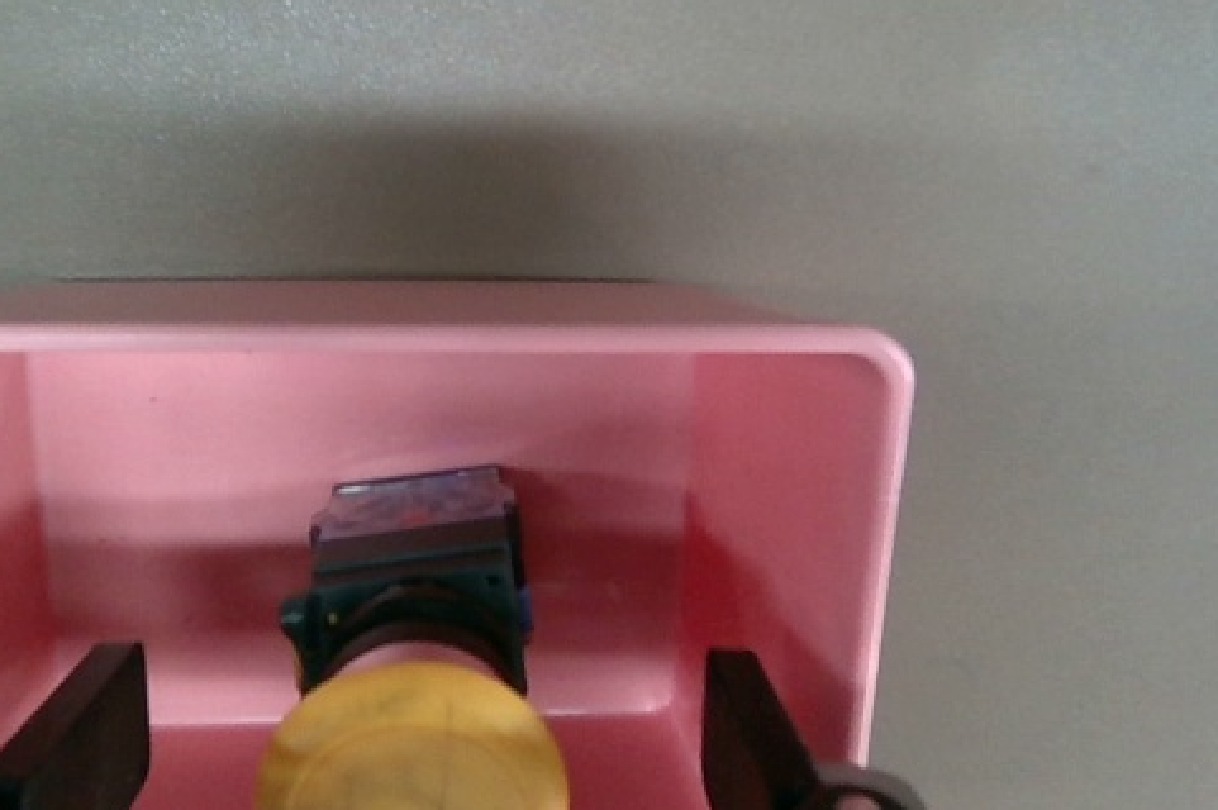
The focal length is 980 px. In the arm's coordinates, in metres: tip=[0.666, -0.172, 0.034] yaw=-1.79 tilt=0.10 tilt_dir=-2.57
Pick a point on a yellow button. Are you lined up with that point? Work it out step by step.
Yellow button: pixel (411, 783)
Spot straight below the gripper: (435, 676)
Error right in the picture: about -0.003 m
Error up in the picture: about 0.015 m, ignoring height (the point only appears below the landing spot because of the viewpoint)
Picture right, in the arm's axes = (cos(yaw), sin(yaw)) = (cos(-1.79), sin(-1.79)) = (-0.217, -0.976)
Picture up, in the arm's axes = (-sin(yaw), cos(yaw)) = (0.976, -0.217)
Move = error right * picture right + error up * picture up = -0.003 * (-0.217, -0.976) + 0.015 * (0.976, -0.217) = (0.015, 0.000) m
Goal = tip + move = (0.666, -0.172) + (0.015, 0.000) = (0.681, -0.172) m
Distance to move = sqrt(0.015^2 + 0.000^2) = 0.015 m
Lined up (within 0.02 m)? 0.015 < 0.02, so yes
